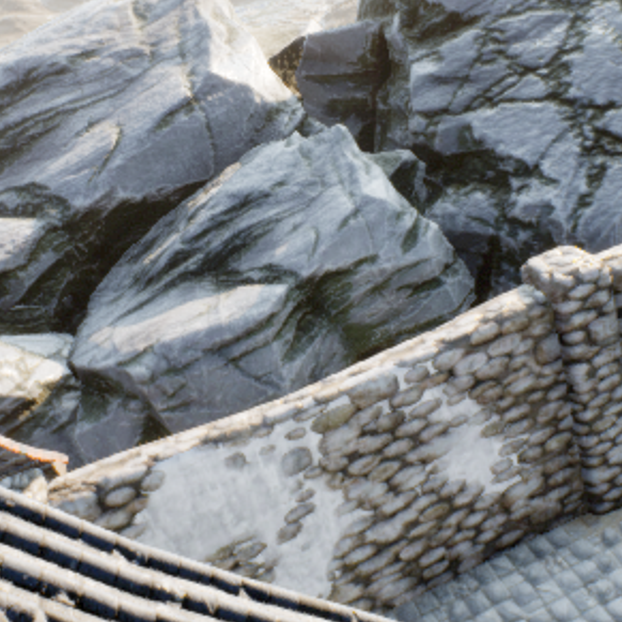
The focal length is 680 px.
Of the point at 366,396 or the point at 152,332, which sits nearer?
the point at 366,396

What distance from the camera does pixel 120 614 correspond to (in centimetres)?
353

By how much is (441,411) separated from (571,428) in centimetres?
175

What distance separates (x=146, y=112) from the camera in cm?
1540

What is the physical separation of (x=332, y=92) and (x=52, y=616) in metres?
17.2

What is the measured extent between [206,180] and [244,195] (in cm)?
241

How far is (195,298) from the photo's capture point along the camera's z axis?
12067 millimetres

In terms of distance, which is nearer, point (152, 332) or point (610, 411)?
point (610, 411)

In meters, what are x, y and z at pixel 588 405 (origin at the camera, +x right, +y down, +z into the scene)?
(3.11, 0.94, 8.35)

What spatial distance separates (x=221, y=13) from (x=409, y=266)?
36.4 feet

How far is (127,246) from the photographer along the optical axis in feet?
50.5

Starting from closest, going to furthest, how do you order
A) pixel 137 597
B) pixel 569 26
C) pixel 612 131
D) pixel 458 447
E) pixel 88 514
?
pixel 137 597, pixel 88 514, pixel 458 447, pixel 612 131, pixel 569 26

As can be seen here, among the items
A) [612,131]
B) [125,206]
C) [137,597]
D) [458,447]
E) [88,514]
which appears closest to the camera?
[137,597]

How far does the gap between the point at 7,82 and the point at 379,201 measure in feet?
41.3

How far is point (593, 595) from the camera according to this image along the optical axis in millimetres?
8406

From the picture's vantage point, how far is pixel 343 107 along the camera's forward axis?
18.7 metres

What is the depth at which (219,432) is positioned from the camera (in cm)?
732

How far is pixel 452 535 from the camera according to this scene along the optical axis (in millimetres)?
8717

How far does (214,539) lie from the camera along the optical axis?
770cm

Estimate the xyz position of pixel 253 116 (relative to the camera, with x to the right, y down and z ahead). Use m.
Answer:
(-1.37, -4.64, 15.50)

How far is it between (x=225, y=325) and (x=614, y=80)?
7.78 m

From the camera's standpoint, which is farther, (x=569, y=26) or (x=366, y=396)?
(x=569, y=26)

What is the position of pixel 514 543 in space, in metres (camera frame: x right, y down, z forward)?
(2.38, 2.62, 9.10)
